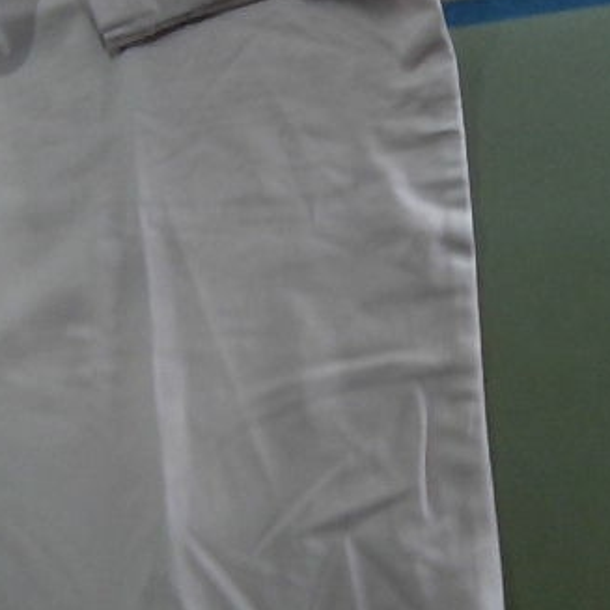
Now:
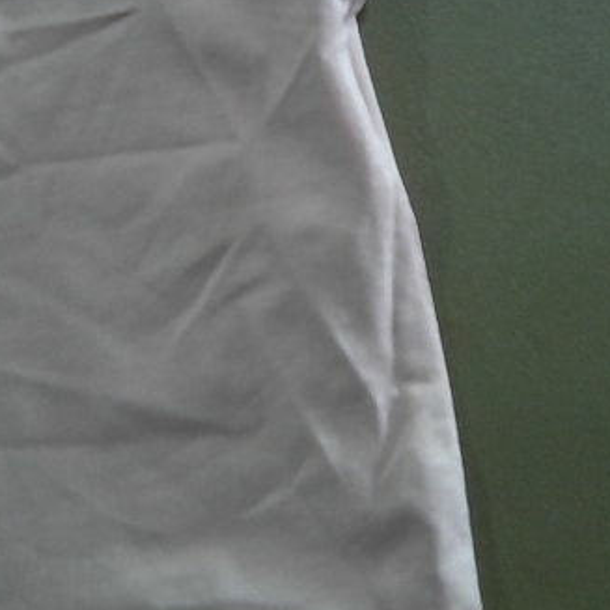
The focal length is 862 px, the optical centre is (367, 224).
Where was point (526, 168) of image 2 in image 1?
out of view
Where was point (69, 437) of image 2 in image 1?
out of view
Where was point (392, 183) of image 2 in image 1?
out of view
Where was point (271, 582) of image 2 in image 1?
out of view
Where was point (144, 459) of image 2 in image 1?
out of view
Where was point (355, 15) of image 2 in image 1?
out of view
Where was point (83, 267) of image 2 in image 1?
out of view
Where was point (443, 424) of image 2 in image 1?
out of view
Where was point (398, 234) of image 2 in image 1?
out of view
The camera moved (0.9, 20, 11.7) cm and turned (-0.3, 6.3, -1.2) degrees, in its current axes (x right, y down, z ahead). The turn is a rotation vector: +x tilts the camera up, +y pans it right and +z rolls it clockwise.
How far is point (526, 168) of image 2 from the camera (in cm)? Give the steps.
Match in image 1: out of view, so can't triangulate
Depth ~ 16.0 cm
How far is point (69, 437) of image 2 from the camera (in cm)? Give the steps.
Match in image 1: out of view, so can't triangulate
Depth ~ 15.8 cm
